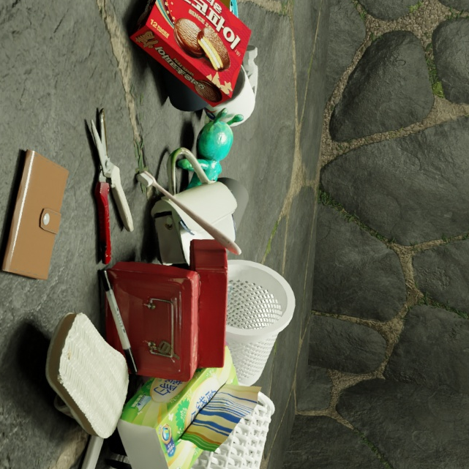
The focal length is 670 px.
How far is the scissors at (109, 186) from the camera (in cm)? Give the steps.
Opposite edges: (98, 110), (111, 260)
Real size parallel to the image plane ≈ 18.8 cm
Size in pixels = sqrt((111 - 98)^2 + (260 - 110)^2) = 151 px
Distance = focal length * real size / size in pixels = 670 * 18.8 / 151 = 83.4 cm
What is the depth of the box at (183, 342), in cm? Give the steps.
Opposite edges: (223, 278), (140, 374)
Real size parallel to the image plane ≈ 20.4 cm
Size in pixels = sqrt((223 - 140)^2 + (374 - 278)^2) = 127 px
Distance = focal length * real size / size in pixels = 670 * 20.4 / 127 = 107.6 cm
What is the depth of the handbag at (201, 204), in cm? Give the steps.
Opposite edges: (181, 147), (181, 264)
Real size parallel to the image plane ≈ 18.3 cm
Size in pixels = 264 - 147 = 117 px
Distance = focal length * real size / size in pixels = 670 * 18.3 / 117 = 104.8 cm
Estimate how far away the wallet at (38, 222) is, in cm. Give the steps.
Opposite edges: (48, 159), (23, 276)
Real size parallel to the image plane ≈ 12.2 cm
Size in pixels = sqrt((48 - 23)^2 + (276 - 159)^2) = 120 px
Distance = focal length * real size / size in pixels = 670 * 12.2 / 120 = 68.1 cm
